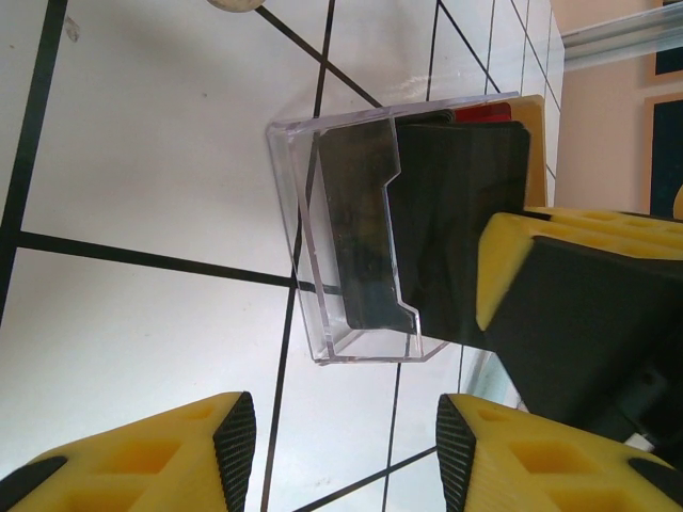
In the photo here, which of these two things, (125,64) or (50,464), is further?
(125,64)

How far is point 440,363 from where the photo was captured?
0.30m

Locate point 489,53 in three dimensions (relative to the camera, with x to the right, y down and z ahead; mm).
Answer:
(128, -174, 357)

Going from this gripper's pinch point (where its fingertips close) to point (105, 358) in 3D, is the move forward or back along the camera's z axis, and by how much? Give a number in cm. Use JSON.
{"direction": "forward", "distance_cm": 2.5}

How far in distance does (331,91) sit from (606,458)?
17.4cm

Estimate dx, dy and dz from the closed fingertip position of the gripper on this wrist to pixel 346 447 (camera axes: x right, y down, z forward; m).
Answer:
(0.002, 0.061, 0.119)

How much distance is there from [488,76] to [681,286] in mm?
318

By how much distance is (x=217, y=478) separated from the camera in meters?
0.07

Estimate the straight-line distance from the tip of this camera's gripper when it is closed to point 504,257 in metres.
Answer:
0.07

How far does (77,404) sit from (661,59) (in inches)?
30.73

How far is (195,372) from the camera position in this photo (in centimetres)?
14.2

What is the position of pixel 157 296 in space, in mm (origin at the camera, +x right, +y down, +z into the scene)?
(-57, 12, 131)

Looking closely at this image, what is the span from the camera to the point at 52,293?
108 millimetres

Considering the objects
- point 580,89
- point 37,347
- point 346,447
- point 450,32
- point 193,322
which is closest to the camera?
point 37,347

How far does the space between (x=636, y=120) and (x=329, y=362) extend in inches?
25.13

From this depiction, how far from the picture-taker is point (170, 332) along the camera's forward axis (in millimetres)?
134

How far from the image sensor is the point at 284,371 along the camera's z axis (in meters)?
0.18

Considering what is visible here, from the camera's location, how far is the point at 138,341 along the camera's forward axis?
0.13 m

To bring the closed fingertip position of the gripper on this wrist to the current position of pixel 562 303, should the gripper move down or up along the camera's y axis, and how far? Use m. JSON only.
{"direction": "up", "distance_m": 0.022}

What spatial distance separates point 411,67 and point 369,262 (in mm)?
142

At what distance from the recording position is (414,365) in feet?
0.88

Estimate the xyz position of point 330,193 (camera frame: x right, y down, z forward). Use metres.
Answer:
(-0.004, -0.027, 0.178)

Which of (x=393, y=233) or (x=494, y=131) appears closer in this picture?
(x=494, y=131)

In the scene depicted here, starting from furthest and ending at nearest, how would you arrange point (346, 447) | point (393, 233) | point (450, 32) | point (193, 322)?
point (450, 32) > point (346, 447) > point (393, 233) > point (193, 322)

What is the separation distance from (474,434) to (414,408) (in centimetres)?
21.1

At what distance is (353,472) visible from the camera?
8.60 inches
